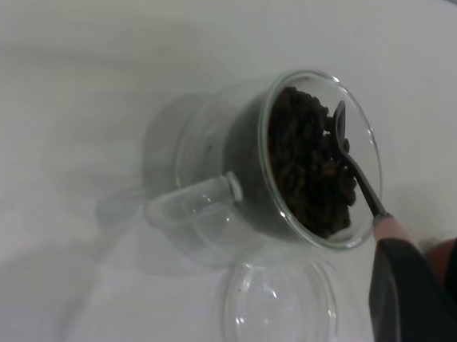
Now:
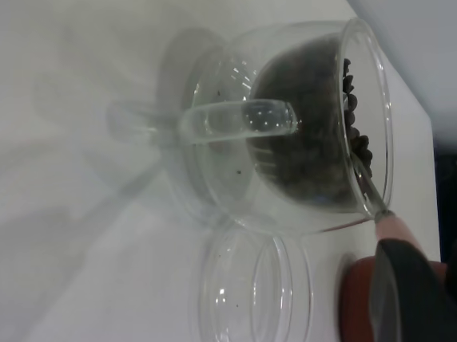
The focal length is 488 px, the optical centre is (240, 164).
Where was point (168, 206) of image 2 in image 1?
[175, 265]
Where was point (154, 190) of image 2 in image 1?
[156, 256]
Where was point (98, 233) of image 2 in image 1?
[106, 308]
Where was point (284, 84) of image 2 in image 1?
[234, 150]
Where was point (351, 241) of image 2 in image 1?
[429, 227]
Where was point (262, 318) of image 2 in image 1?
[306, 333]
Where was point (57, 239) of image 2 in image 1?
[68, 323]
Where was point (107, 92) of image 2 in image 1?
[93, 193]
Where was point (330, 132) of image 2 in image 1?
[268, 193]
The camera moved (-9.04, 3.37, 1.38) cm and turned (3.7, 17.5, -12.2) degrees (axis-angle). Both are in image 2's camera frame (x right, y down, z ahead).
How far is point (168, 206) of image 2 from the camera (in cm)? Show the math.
In image 1: (175, 265)
Lens distortion: small
With the camera's turn undone = (175, 265) rotated by (-3.7, -17.5, 12.2) degrees = (-17, 275)
Parallax in x = -17 - 168 = -185 px
Pixels from centre = -17 - 240 = -257 px
Depth = (focal length × move right - pixels from centre × move ahead) / parallax = (488 × (-9.04) - (-257) × 1.38) / (-185) = (-4411.52 - (-354.66)) / (-185) = -4056.86 / (-185) = 21.9 cm
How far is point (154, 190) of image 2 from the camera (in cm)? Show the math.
In image 1: (156, 256)
Lens distortion: small
With the camera's turn undone = (156, 256) rotated by (-3.7, -17.5, 12.2) degrees = (-38, 262)
Parallax in x = -38 - 154 = -192 px
Pixels from centre = -38 - 240 = -278 px
Depth = (focal length × move right - pixels from centre × move ahead) / parallax = (488 × (-9.04) - (-278) × 1.38) / (-192) = (-4411.52 - (-383.64)) / (-192) = -4027.88 / (-192) = 21.0 cm
